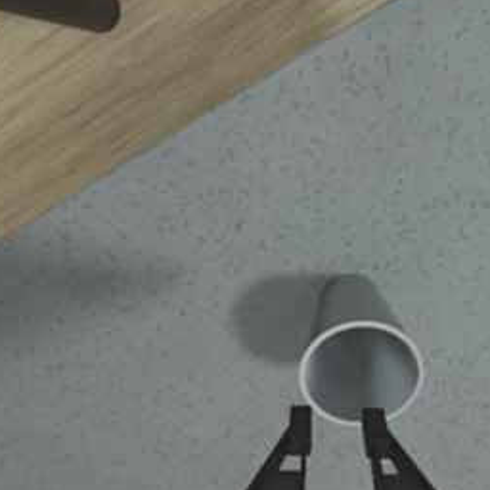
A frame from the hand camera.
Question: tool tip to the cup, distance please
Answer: 7.0 in

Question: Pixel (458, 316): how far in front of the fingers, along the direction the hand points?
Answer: 7.8 in

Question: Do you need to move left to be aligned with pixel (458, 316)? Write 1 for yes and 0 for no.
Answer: 0

